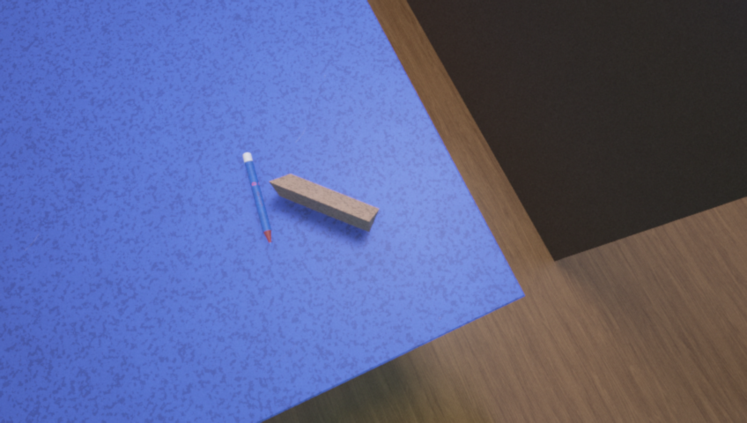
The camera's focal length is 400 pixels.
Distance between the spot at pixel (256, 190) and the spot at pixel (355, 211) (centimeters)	13.2
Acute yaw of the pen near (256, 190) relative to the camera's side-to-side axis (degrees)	72
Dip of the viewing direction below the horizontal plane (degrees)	75
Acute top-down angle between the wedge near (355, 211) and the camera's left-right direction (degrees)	22
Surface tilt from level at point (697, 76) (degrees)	90
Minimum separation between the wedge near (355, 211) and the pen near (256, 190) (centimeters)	1.9
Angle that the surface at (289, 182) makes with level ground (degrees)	59
